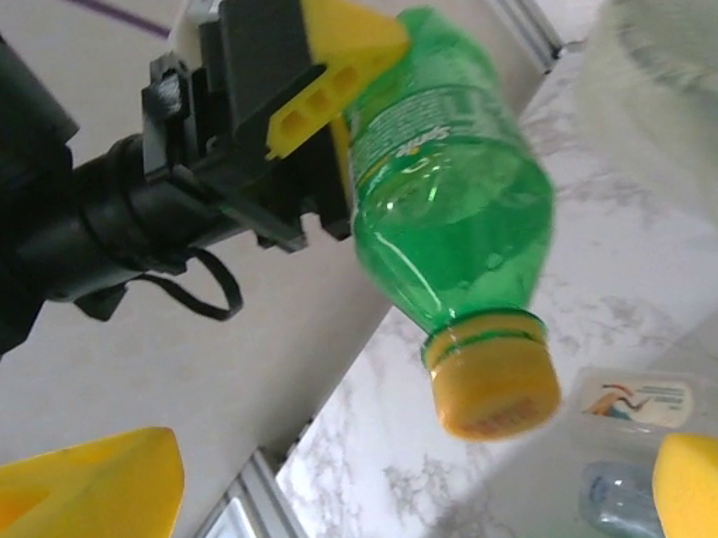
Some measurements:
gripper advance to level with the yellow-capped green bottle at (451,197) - 6.8 centimeters
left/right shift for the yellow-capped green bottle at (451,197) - right by 0.8 centimeters
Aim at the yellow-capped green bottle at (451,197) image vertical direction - up
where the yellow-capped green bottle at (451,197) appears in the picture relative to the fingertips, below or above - above
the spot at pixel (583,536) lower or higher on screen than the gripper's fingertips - lower
